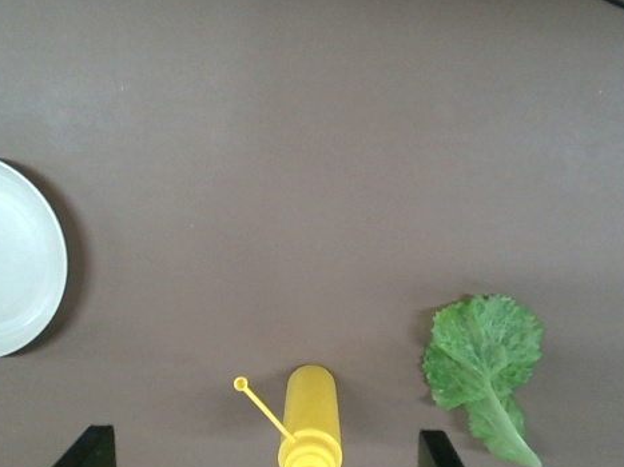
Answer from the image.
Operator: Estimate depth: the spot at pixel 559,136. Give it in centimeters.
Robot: Depth: 48.5 cm.
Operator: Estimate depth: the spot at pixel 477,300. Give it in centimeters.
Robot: Depth: 49.0 cm.
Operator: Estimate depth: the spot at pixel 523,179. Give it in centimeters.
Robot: Depth: 48.9 cm.
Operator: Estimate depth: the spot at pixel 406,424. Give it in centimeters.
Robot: Depth: 51.5 cm.
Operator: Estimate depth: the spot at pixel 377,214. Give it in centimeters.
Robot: Depth: 49.3 cm.
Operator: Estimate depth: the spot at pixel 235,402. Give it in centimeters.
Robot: Depth: 51.3 cm.
